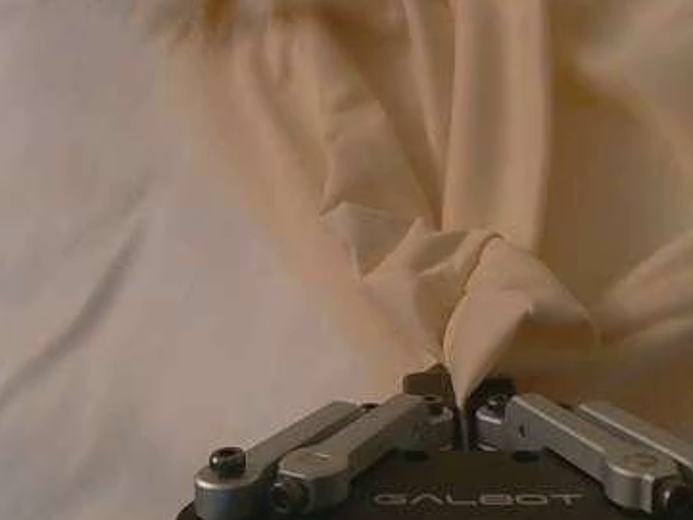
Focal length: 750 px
How far does the camera sit from the point at <311, 93>?
(A) 1.48 meters
(B) 0.18 meters
(C) 0.36 meters
(D) 0.73 meters

C

am i right that the point at <421, 210> is further from camera than the point at <231, 91>
(A) Yes
(B) No

B

Give me the range from the camera to the point at <548, 98>.
(A) 0.27 meters
(B) 0.13 meters

A

How far is the point at <325, 10> from where the picture was taken?
(A) 0.20 meters
(B) 0.71 meters
(C) 0.38 meters
(D) 0.11 meters

C

How far away does the point at <79, 367> sit from the point where this was shot?
(A) 0.81 meters
(B) 0.40 meters

B

Say the depth of the point at <141, 244>.
(A) 0.41 meters
(B) 0.09 meters
(C) 0.04 meters
(D) 0.19 meters

A

how far the point at <548, 98> from the point at <79, 367>
(A) 0.56 meters
(B) 0.27 meters

B

Distance from the point at <325, 10> to the point at <141, 244>?
(A) 0.16 meters
(B) 0.71 meters
(C) 0.07 meters
(D) 0.33 meters

A

